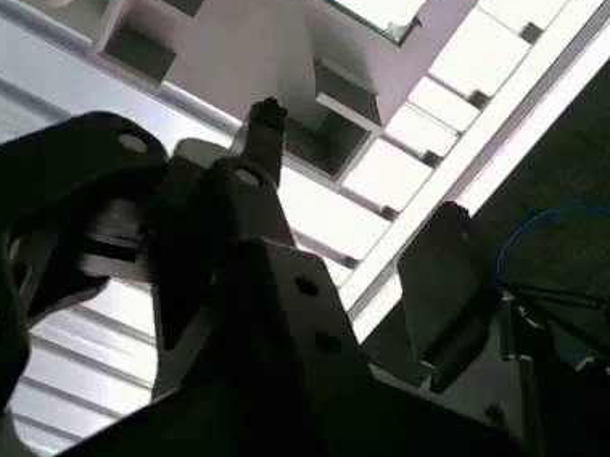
Looking at the spot at pixel [544, 415] and the spot at pixel [393, 8], what sits nearer the lens is the spot at pixel [544, 415].
Along the viewing axis, the spot at pixel [535, 235] lies beyond the spot at pixel [123, 432] by one thousand two hundred sixty-two millimetres.
A straight line from the spot at pixel [361, 203] to the spot at pixel [393, 8] would be one hundred fourteen millimetres long.
Measured point to point, the spot at pixel [544, 415] and the spot at pixel [535, 235] are one thousand three hundred fifteen millimetres apart.
